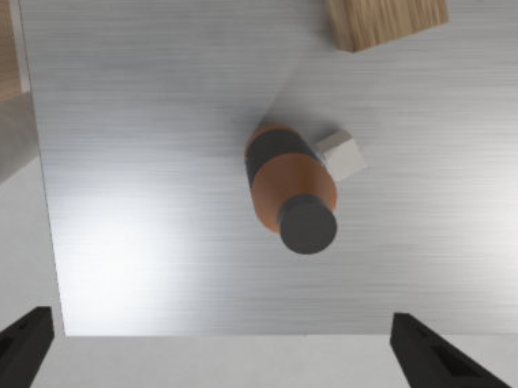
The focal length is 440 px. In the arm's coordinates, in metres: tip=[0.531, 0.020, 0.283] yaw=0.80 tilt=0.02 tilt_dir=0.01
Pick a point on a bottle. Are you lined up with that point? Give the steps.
Bottle: pixel (291, 189)
Going straight down, the gripper lands at: (217, 137)
Offset right in the picture ≈ 0.041 m
Offset up in the picture ≈ -0.001 m
Picture right, in the arm's axes = (cos(yaw), sin(yaw)) = (cos(0.80), sin(0.80)) = (0.697, 0.717)
Picture up, in the arm's axes = (-sin(yaw), cos(yaw)) = (-0.717, 0.697)
Move = offset right × picture right + offset up × picture up = 0.041 × (0.697, 0.717) + (-0.001) × (-0.717, 0.697) = (0.029, 0.029) m
New position = tip + move = (0.531, 0.020) + (0.029, 0.029) = (0.560, 0.049) m
Length of the move = √(0.029² + 0.029²) = 0.041 m
Lined up (within 0.02 m)? 0.041 ≥ 0.02, so no
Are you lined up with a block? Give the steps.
Block: pixel (341, 155)
Going straight down, the gripper lands at: (217, 137)
Offset right in the picture ≈ 0.093 m
Offset up in the picture ≈ -0.008 m
Picture right, in the arm's axes = (cos(yaw), sin(yaw)) = (cos(0.80), sin(0.80)) = (0.697, 0.717)
Picture up, in the arm's axes = (-sin(yaw), cos(yaw)) = (-0.717, 0.697)
Move = offset right × picture right + offset up × picture up = 0.093 × (0.697, 0.717) + (-0.008) × (-0.717, 0.697) = (0.071, 0.061) m
New position = tip + move = (0.531, 0.020) + (0.071, 0.061) = (0.602, 0.081) m
Length of the move = √(0.071² + 0.061²) = 0.094 m
Lined up (within 0.02 m)? 0.094 ≥ 0.02, so no
